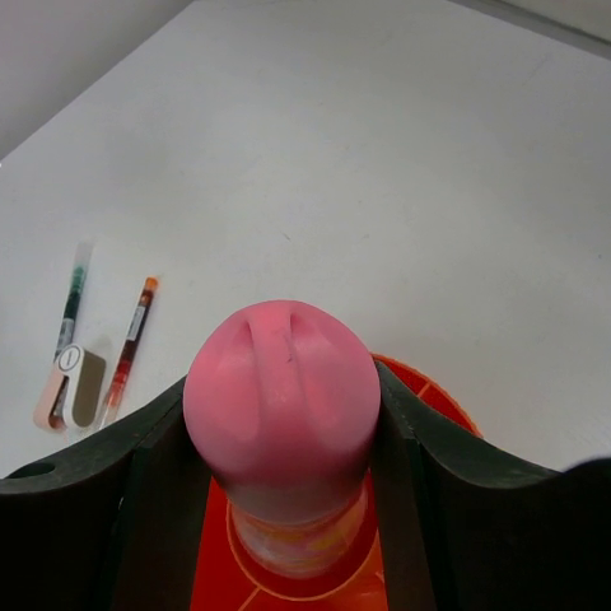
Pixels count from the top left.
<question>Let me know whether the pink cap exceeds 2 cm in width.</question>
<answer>yes</answer>
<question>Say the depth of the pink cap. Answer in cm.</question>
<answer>10.4</answer>
